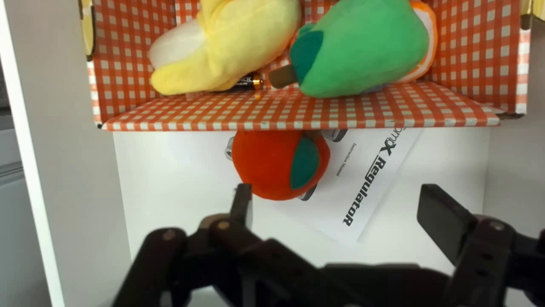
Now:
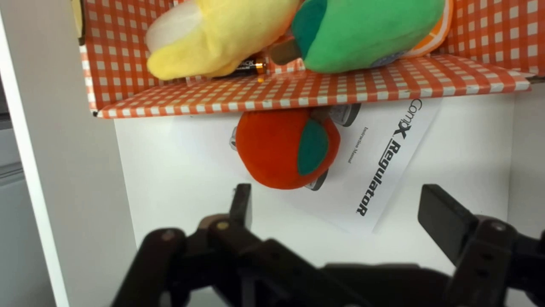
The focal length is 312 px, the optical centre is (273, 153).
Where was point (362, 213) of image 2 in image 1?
[348, 223]
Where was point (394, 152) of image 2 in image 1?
[380, 167]
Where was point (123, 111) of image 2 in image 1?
[127, 125]
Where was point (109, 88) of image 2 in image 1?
[113, 101]
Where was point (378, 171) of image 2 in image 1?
[364, 185]
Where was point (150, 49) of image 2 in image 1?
[153, 64]
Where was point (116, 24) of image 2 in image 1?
[121, 41]
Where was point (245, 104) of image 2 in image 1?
[244, 124]
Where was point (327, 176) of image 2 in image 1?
[316, 188]
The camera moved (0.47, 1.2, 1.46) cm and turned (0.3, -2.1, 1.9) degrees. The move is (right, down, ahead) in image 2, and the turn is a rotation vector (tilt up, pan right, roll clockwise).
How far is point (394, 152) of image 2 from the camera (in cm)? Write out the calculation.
Match in image 1: (380, 167)
Lens distortion: small
With the camera's turn undone = (380, 167) rotated by (-0.3, 2.1, -1.9) degrees = (393, 165)
Parallax in y = 165 - 152 = 13 px
Pixels from centre = 165 - 153 = 12 px
Depth = (focal length * move down - pixels from centre * move ahead) / parallax = (312 * 1.2 - 12 * 1.46) / 13 = (374.4 - 17.52) / 13 = 356.88 / 13 = 27.5 cm
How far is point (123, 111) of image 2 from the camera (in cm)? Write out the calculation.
Match in image 1: (127, 125)
Lens distortion: small
With the camera's turn undone = (127, 125) rotated by (-0.3, 2.1, -1.9) degrees = (140, 132)
Parallax in y = 132 - 111 = 21 px
Pixels from centre = 132 - 153 = -21 px
Depth = (focal length * move down - pixels from centre * move ahead) / parallax = (312 * 1.2 - (-21) * 1.46) / 21 = (374.4 - (-30.66)) / 21 = 405.06 / 21 = 19.3 cm
